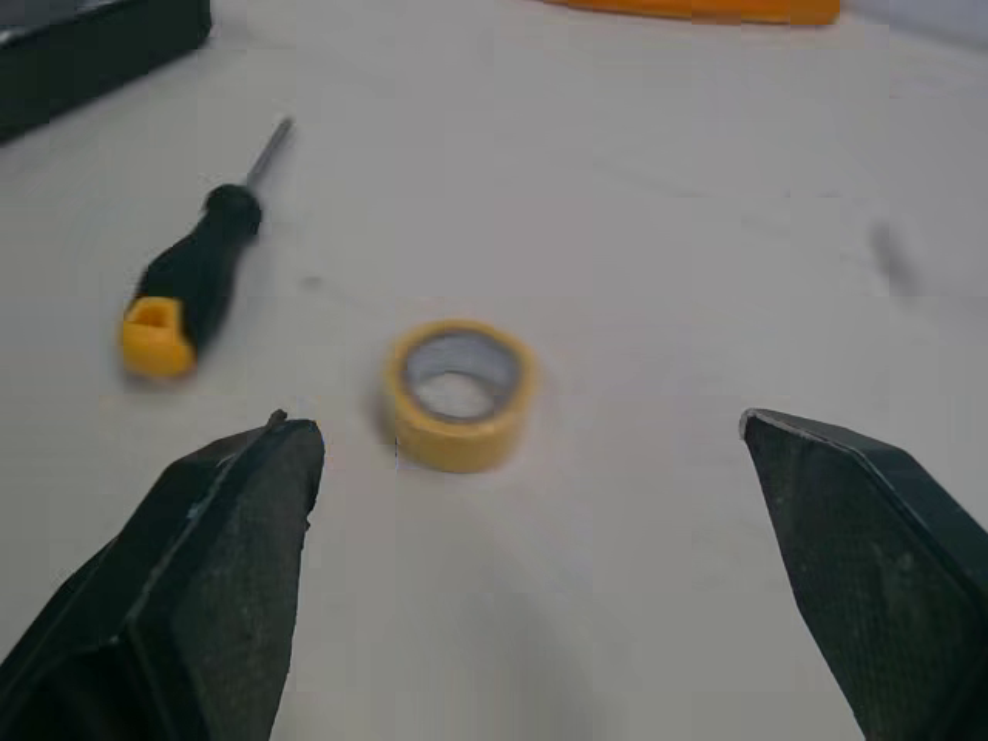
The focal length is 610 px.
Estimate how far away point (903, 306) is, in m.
0.28
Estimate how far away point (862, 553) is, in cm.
6.9
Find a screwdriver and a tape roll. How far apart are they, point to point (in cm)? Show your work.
Screwdriver: at (179, 304), depth ≈ 18.5 cm
Tape roll: at (468, 433), depth ≈ 17.1 cm
Difference in the image plane ≈ 9.7 cm
Depth difference = 18.5 − 17.1 = 1.4 cm
Distance = √(difference in the image plane² + depth difference²) = √(9.7² + 1.4²) = 9.8 cm
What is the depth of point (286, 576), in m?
0.08
